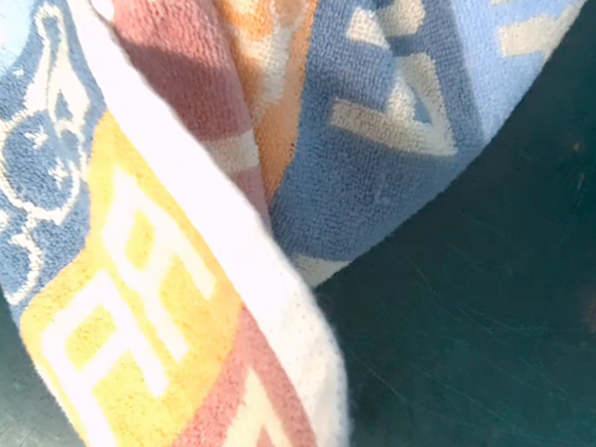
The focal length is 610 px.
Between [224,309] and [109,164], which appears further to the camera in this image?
[109,164]

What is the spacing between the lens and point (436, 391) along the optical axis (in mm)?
200

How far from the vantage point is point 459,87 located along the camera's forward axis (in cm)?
18.6

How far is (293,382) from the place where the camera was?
0.338 feet

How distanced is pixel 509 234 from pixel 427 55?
0.205 ft

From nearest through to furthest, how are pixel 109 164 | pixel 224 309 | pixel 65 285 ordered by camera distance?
1. pixel 224 309
2. pixel 109 164
3. pixel 65 285

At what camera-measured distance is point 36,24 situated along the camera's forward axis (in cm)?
17.9

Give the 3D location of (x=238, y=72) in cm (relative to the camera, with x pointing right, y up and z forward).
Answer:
(-1.5, 3.6, 15.8)

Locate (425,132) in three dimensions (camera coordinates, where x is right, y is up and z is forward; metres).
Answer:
(0.038, 0.025, 0.183)

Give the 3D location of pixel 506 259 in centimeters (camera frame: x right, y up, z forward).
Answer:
(6.9, -1.1, 20.3)

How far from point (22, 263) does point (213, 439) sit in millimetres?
88

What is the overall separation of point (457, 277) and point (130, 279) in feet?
0.351

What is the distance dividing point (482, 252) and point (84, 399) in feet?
0.429

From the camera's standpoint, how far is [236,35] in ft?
0.516

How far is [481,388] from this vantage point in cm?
20.0

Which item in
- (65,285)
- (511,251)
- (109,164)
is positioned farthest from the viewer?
(511,251)

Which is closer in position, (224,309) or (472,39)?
(224,309)

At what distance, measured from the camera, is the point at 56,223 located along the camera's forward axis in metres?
0.178

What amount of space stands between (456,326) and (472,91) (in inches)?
2.80

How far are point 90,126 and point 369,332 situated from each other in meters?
0.106

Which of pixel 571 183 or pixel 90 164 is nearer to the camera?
pixel 90 164

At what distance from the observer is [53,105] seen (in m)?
0.177

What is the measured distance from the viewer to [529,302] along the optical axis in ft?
0.660
